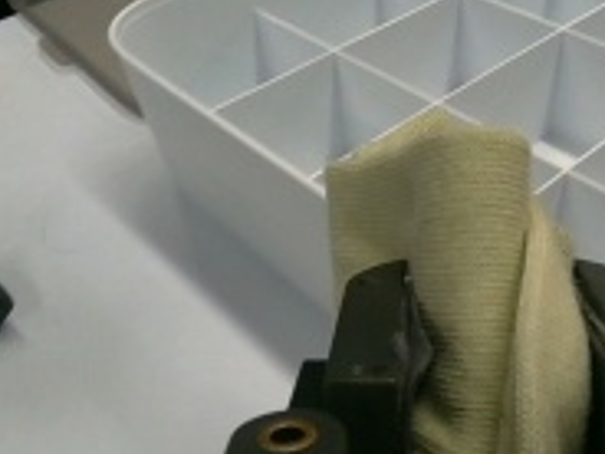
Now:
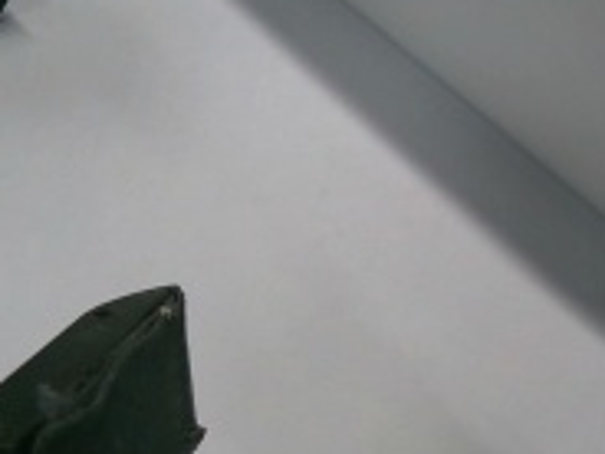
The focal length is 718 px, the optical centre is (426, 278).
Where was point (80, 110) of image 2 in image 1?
[70, 409]
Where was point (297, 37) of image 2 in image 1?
[255, 320]
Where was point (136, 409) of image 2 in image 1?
on the gripper
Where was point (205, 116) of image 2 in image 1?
[178, 405]
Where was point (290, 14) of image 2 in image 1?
[249, 298]
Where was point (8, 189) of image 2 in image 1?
out of view
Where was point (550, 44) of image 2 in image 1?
hidden
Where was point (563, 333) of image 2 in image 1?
out of view
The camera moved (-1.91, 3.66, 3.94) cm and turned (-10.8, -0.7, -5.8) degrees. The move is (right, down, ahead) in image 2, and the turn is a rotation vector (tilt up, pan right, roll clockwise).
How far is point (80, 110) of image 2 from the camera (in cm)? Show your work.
In image 1: (70, 409)
Lens distortion: small
Corrected for the turn = (70, 409) rotated by (10.8, 0.7, 5.8) degrees = (81, 237)
Disparity in y = 237 − 110 = 127 px
Pixels from centre = 237 − 278 = -41 px
Depth = (focal length × move down − pixels from centre × move ahead) ÷ disparity = (718 × 3.66 − (-41) × 3.94) ÷ 127 = (2627.88 − (-161.54)) ÷ 127 = 2789.42 ÷ 127 = 22.0 cm
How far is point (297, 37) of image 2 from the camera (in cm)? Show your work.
In image 1: (255, 320)
Lens distortion: small
Corrected for the turn = (255, 320) rotated by (10.8, 0.7, 5.8) degrees = (266, 167)
Disparity in y = 167 − 37 = 130 px
Pixels from centre = 167 − 278 = -111 px
Depth = (focal length × move down − pixels from centre × move ahead) ÷ disparity = (718 × 3.66 − (-111) × 3.94) ÷ 130 = (2627.88 − (-437.34)) ÷ 130 = 3065.22 ÷ 130 = 23.6 cm
